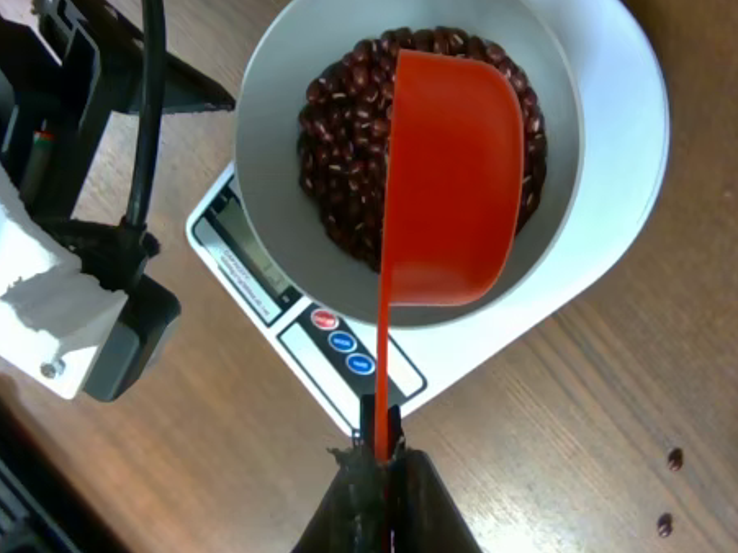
What's the camera depth reading for the spot at pixel (429, 485)?
A) 6 inches B) 3 inches
B
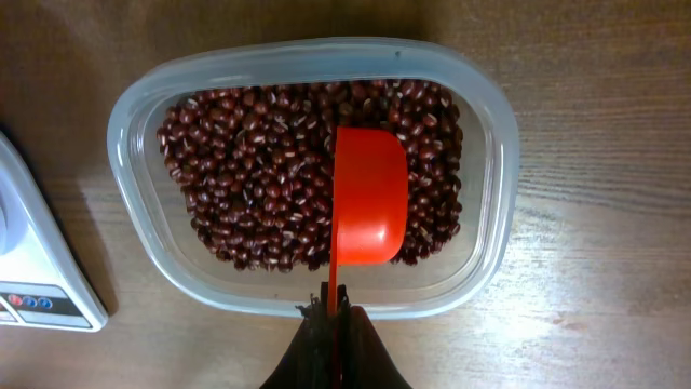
What's the camera depth reading for the spot at pixel (249, 177)?
A) 4 inches B) 6 inches C) 2 inches
B
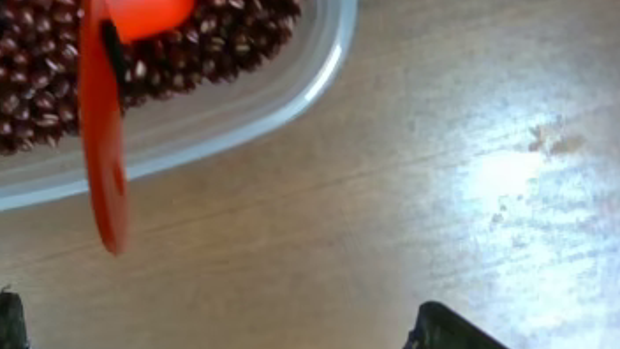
What's the camera depth reading for the spot at pixel (117, 339)?
A) 12 inches B) 23 inches
A
